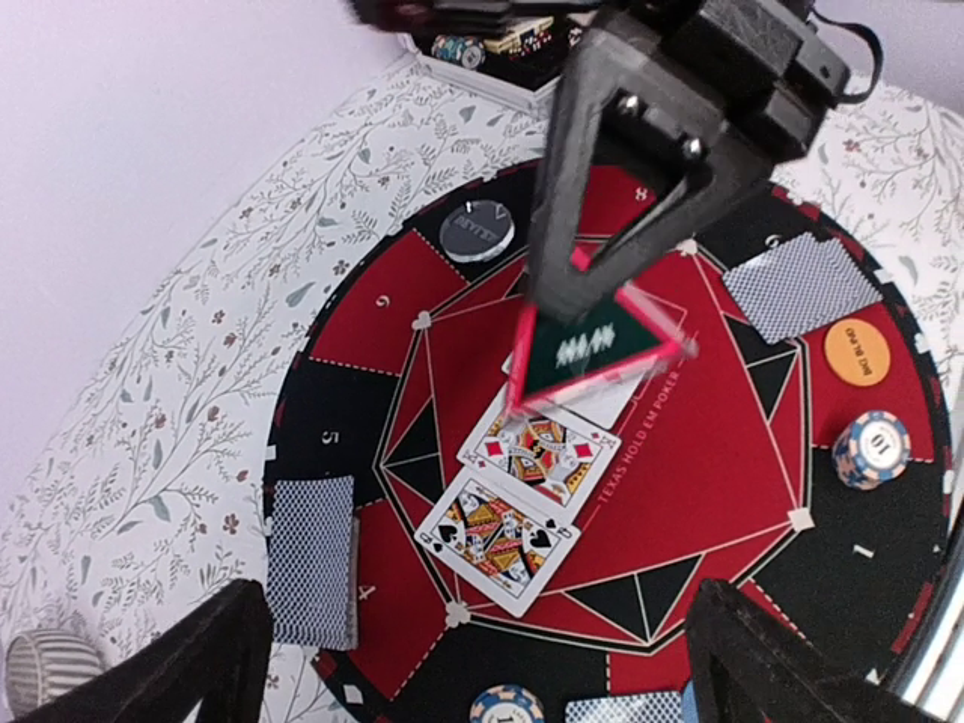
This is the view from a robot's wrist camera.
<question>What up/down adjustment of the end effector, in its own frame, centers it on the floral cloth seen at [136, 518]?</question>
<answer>down by 209 mm</answer>
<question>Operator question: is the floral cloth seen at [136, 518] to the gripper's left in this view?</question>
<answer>yes</answer>
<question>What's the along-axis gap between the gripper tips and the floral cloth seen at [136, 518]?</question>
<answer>214 mm</answer>
